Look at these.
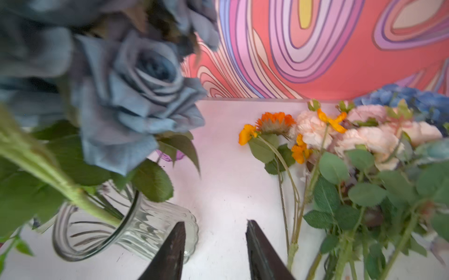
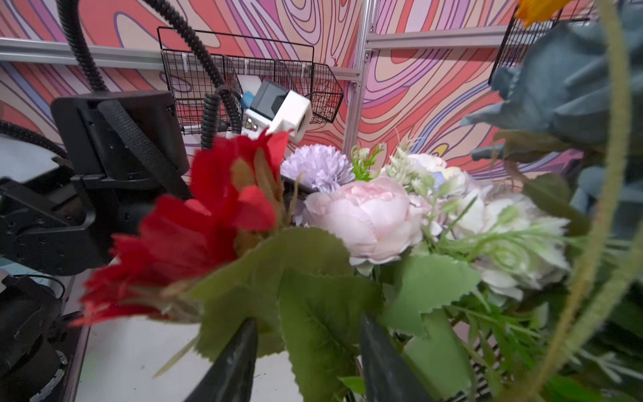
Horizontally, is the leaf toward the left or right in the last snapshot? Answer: Right
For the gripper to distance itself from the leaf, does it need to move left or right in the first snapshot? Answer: Right
